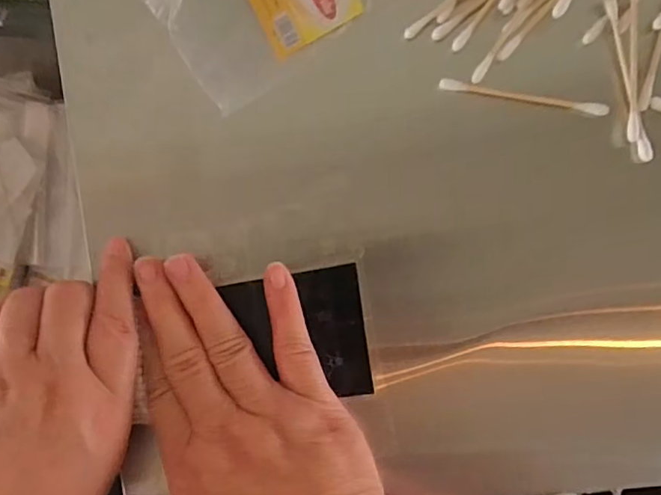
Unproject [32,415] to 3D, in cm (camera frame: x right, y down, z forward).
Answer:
(-12.1, 6.8, 21.0)

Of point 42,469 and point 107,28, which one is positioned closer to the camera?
point 42,469

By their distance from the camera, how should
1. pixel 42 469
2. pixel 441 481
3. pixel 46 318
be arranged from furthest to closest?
pixel 441 481, pixel 46 318, pixel 42 469

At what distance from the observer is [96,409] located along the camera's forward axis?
0.725 ft

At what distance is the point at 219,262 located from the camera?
0.869ft

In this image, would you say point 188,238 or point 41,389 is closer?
point 41,389

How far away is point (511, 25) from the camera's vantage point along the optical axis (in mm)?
265

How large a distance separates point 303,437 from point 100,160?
163 millimetres

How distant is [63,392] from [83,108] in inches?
5.40

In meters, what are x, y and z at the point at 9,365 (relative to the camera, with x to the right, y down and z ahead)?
(-0.133, 0.048, 0.214)

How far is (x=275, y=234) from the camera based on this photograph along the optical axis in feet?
0.873

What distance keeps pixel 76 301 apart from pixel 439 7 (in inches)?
8.02

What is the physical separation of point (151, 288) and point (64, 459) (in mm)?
81

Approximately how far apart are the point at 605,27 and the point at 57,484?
0.300 metres

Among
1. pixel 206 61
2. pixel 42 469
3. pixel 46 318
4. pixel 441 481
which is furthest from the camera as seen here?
pixel 441 481

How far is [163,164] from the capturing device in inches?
10.67

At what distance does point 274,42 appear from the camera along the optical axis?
267 millimetres

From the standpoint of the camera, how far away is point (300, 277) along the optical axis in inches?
10.38

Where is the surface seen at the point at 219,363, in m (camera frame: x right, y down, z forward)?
(-0.049, 0.051, 0.240)

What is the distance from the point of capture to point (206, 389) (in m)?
0.236

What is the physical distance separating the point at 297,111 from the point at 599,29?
0.436 ft

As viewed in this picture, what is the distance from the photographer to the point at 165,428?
0.769 feet

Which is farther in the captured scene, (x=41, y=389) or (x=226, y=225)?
(x=226, y=225)
